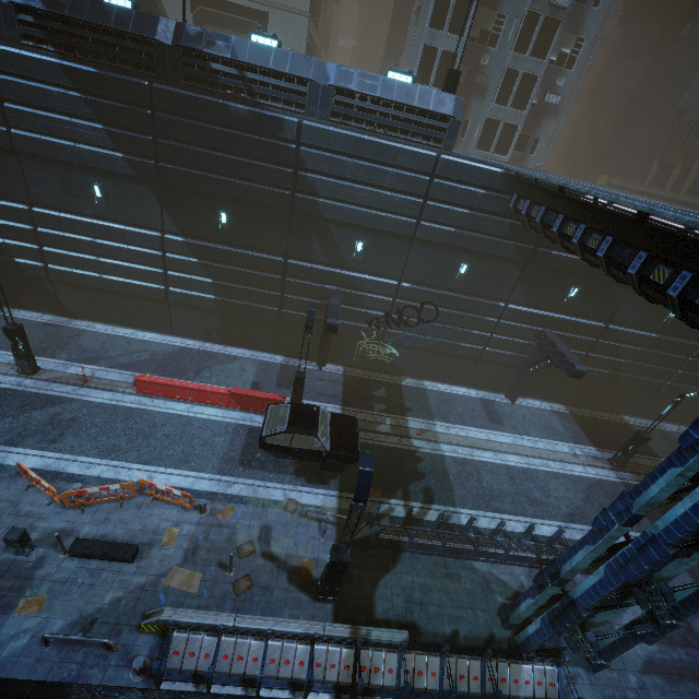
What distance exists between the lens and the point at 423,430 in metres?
18.0

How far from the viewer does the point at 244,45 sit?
13.8 meters

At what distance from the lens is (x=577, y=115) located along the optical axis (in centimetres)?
5119

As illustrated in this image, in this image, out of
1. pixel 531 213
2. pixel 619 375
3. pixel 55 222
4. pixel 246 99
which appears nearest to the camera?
pixel 531 213

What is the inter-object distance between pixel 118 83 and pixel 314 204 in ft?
28.5

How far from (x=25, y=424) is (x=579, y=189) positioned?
69.5 ft

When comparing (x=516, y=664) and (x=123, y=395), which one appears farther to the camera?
(x=123, y=395)

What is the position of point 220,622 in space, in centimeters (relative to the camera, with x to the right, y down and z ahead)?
(-340, 716, 919)

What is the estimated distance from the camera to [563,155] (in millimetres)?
45969

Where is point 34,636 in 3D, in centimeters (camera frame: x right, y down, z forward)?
(-799, 727, 886)

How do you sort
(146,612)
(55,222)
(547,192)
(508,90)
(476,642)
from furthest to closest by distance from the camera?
(508,90), (55,222), (547,192), (476,642), (146,612)

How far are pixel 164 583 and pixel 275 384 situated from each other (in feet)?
32.1

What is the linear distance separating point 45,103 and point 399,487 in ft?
70.2

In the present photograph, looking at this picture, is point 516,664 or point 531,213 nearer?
point 516,664

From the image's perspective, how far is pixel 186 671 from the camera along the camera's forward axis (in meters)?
8.70

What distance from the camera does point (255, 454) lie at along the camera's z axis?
1470cm

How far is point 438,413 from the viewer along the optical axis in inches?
766

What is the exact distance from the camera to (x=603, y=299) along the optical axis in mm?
18828

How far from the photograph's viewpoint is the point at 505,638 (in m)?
11.0

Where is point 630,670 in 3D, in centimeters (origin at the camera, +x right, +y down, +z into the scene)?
(885, 1009, 1100)

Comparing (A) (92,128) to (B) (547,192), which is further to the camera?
(A) (92,128)

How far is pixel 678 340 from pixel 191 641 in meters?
26.6

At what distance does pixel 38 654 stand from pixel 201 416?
28.0 ft
